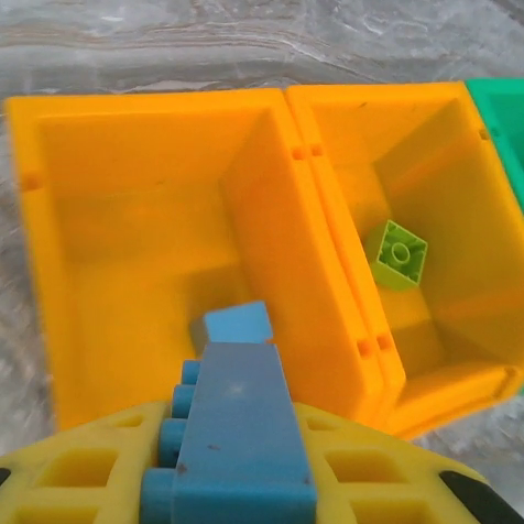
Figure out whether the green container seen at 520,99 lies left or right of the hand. Right
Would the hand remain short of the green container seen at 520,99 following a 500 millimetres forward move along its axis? Nope
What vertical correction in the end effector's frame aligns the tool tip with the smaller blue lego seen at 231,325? Down: 43 millimetres
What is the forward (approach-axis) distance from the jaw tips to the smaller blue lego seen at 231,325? ~104 millimetres
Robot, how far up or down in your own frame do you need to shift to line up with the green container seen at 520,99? Up: 50 millimetres
